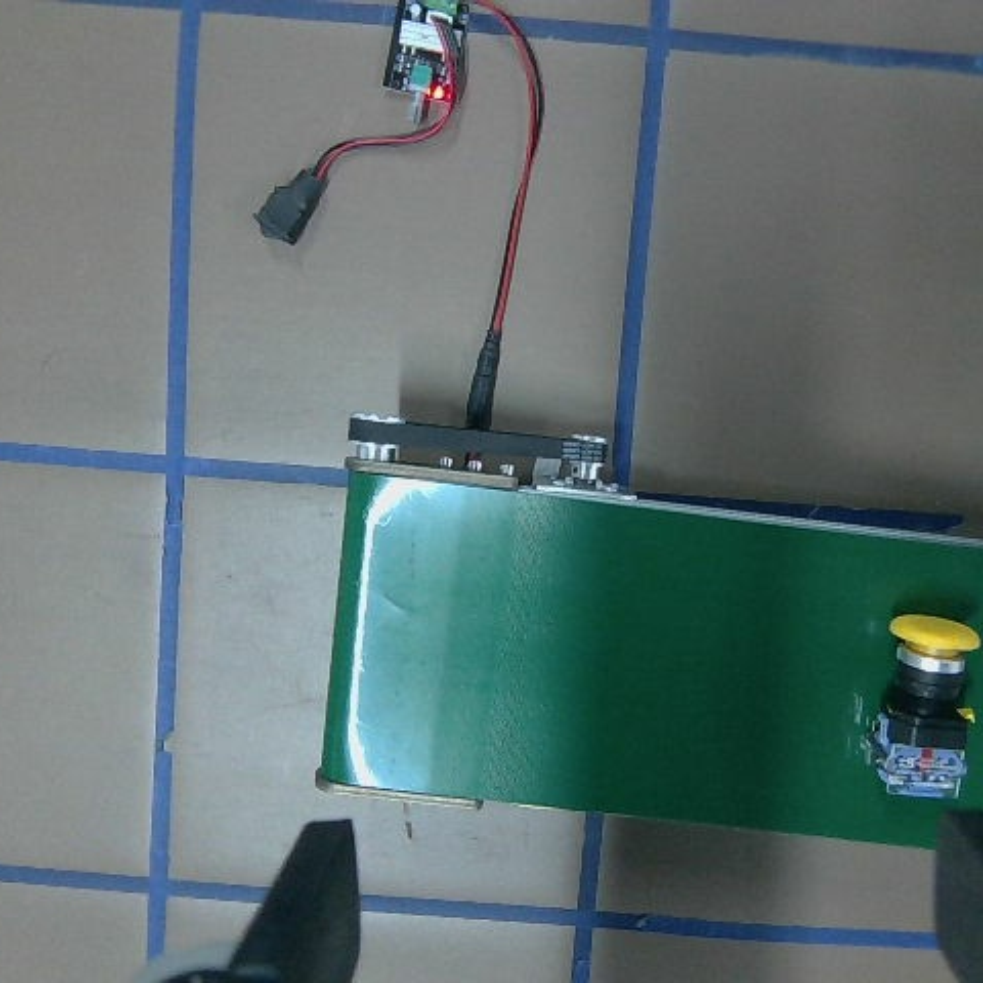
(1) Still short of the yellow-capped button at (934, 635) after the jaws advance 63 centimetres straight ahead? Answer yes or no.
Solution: no
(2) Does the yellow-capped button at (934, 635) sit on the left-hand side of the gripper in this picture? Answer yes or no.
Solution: no
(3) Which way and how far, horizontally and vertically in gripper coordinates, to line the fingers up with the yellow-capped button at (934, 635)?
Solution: right 15.2 centimetres and down 3.6 centimetres
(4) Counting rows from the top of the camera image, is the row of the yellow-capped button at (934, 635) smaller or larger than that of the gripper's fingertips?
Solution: smaller
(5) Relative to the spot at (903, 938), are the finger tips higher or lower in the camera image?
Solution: higher
